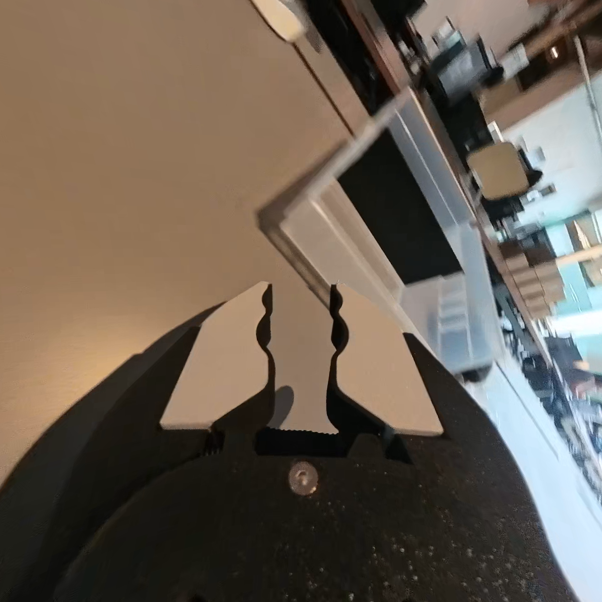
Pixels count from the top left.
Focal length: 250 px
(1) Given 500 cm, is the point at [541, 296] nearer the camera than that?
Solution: Yes.
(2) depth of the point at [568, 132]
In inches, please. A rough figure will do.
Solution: It's about 188 in away.
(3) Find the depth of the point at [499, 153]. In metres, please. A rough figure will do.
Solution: Roughly 1.46 m.
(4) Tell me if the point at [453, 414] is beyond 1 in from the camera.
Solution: Yes.
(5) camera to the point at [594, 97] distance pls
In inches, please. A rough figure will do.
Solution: It's roughly 173 in from the lens.
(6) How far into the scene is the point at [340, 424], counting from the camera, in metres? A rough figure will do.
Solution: Depth: 0.08 m.
